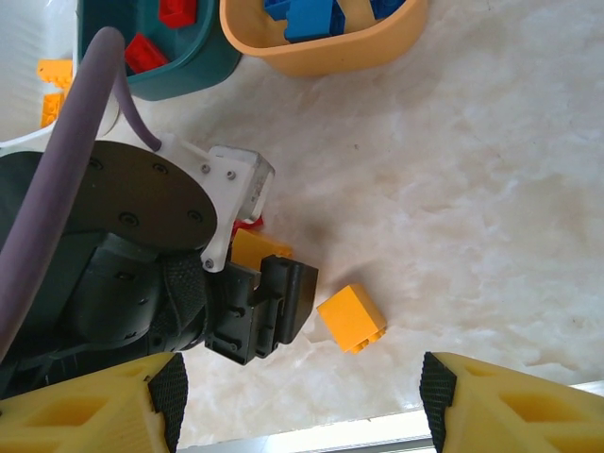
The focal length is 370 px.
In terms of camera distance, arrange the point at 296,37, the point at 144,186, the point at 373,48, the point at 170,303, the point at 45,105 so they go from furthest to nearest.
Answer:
the point at 45,105 → the point at 296,37 → the point at 373,48 → the point at 170,303 → the point at 144,186

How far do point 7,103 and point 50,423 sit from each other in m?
0.52

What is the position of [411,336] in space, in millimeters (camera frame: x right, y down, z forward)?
(82, 79, 278)

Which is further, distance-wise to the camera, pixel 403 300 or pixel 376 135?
pixel 376 135

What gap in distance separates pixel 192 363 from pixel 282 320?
0.16 m

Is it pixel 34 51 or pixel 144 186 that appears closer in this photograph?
pixel 144 186

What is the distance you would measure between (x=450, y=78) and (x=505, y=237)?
0.416ft

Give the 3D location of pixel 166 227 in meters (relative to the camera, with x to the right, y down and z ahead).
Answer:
(-0.045, -0.001, 0.123)

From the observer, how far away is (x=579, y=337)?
236mm

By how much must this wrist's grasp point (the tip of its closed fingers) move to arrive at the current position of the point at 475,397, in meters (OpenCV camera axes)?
(0.031, -0.005, -0.026)

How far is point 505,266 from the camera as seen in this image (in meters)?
0.26

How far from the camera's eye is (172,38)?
0.40 meters

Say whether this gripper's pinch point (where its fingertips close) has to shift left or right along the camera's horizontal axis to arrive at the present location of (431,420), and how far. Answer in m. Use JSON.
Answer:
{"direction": "right", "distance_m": 0.030}

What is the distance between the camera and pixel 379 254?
0.29 meters

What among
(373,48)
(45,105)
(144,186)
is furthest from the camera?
(45,105)

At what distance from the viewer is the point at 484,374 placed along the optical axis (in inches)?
2.99

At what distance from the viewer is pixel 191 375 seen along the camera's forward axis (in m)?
0.35

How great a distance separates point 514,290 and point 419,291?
63 millimetres

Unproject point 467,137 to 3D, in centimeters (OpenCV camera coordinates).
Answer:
(12.3, -6.9, 27.4)

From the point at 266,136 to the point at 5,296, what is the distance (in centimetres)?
29.7

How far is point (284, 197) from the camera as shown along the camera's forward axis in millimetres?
331

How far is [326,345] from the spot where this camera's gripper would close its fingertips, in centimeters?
21.9

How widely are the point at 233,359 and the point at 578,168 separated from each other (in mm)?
258

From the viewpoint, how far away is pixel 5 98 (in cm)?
44.2

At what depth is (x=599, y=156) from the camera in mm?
240

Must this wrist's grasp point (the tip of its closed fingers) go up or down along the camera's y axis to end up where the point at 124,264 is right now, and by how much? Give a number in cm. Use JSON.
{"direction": "up", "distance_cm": 2.5}

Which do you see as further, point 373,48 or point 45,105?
point 45,105
